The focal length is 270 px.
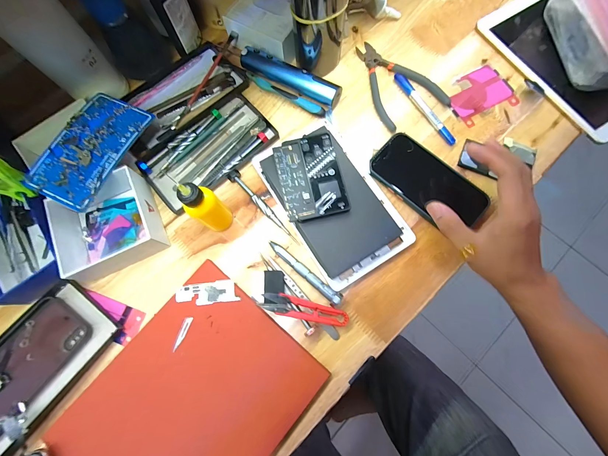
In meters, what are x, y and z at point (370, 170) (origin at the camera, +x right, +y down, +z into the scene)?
(0.087, -0.075, 0.346)

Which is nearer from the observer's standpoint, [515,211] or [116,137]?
[515,211]

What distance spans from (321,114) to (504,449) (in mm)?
556

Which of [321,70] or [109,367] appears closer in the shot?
[109,367]

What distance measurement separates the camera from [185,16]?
0.363m

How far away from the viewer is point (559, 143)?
35.4 centimetres

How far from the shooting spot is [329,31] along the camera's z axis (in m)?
0.344

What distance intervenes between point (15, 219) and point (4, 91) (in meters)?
0.163

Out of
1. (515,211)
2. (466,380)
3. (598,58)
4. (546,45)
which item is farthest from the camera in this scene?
(466,380)

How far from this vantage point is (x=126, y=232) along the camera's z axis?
0.331m

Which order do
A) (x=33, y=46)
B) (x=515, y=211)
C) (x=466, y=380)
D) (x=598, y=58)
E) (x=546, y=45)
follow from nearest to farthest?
1. (x=515, y=211)
2. (x=33, y=46)
3. (x=598, y=58)
4. (x=546, y=45)
5. (x=466, y=380)

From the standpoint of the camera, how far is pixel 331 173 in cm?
32.5

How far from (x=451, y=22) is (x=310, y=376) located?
1.761 ft

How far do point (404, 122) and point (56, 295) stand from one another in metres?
0.494

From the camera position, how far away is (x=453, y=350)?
37.69 inches

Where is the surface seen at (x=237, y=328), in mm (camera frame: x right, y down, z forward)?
(-77, 116, 308)

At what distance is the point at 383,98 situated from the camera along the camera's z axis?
15.11 inches

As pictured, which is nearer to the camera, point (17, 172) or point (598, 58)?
point (17, 172)

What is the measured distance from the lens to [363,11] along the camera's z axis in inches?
16.46

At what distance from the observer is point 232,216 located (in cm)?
34.3

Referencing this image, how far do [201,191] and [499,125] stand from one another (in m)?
0.400

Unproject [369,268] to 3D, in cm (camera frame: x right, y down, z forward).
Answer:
(7.9, 4.9, 32.1)

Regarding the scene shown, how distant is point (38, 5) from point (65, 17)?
0.084 ft
